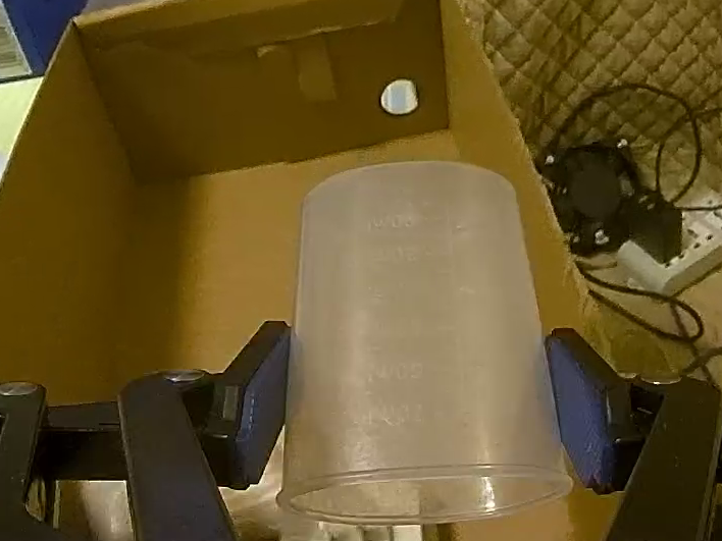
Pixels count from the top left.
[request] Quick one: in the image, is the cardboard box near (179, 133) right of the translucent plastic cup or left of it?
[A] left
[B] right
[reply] [A]
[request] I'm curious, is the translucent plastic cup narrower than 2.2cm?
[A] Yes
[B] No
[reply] [B]
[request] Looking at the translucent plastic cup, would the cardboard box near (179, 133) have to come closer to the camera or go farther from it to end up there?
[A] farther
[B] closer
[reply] [B]
